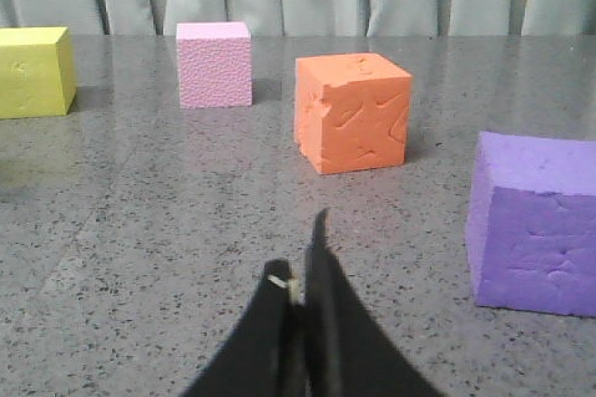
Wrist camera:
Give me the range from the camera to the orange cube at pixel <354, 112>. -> About 382 millimetres.
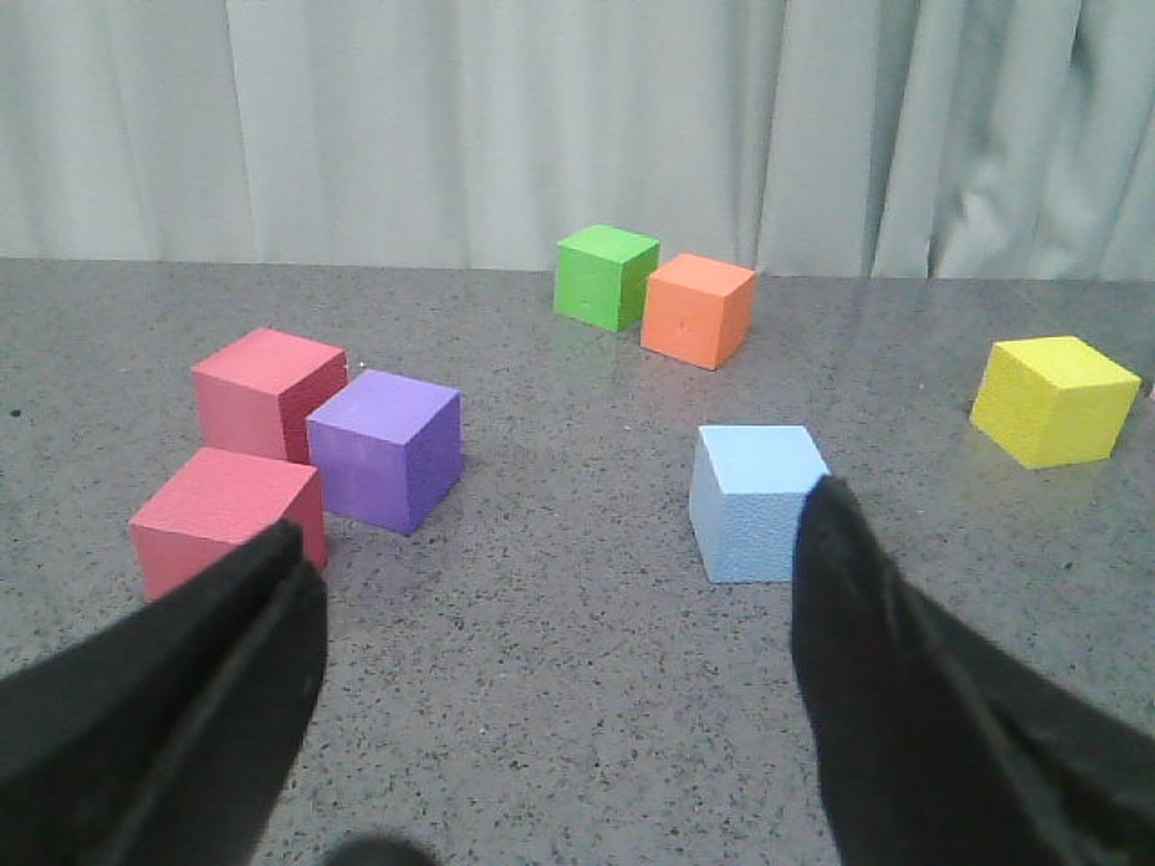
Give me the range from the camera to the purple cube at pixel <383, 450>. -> About 455 millimetres.
